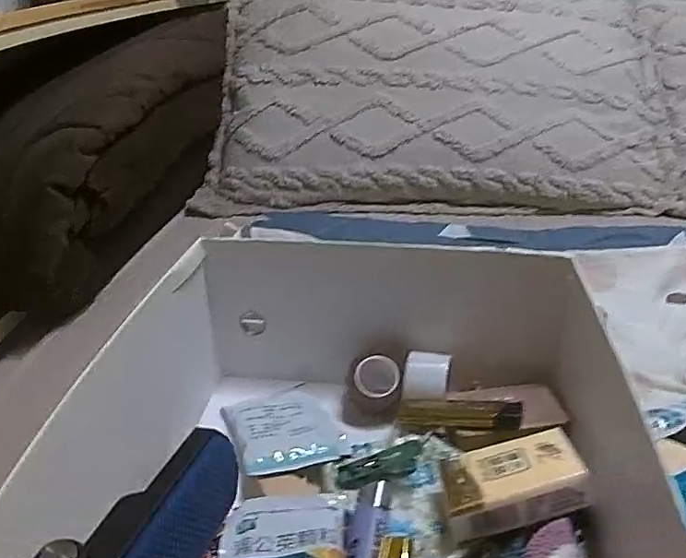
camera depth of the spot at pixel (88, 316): 0.546 m
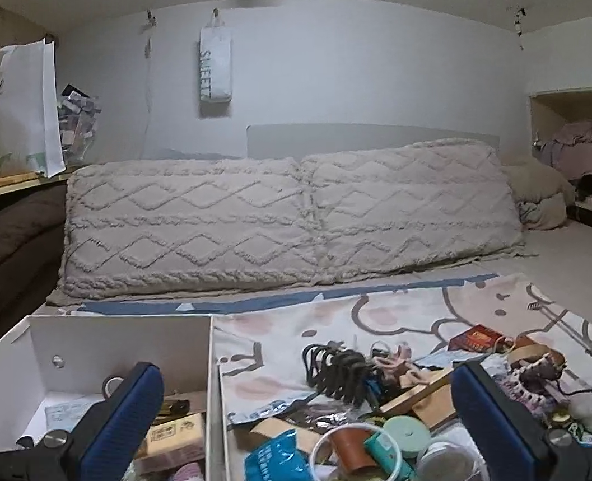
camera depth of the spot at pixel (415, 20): 1.222 m
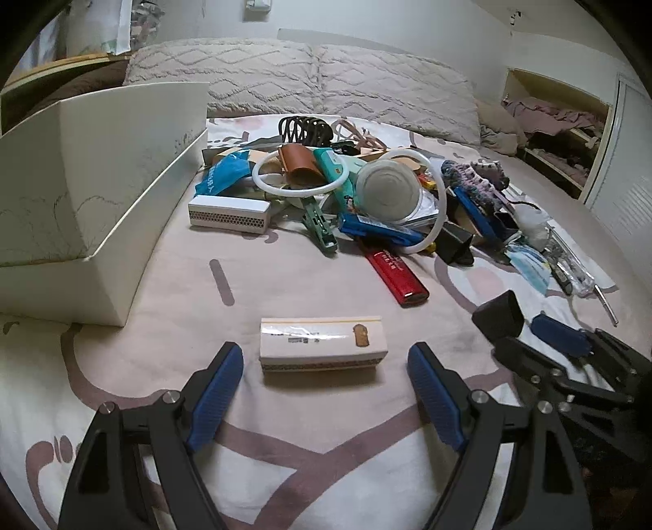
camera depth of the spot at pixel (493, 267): 0.190 m
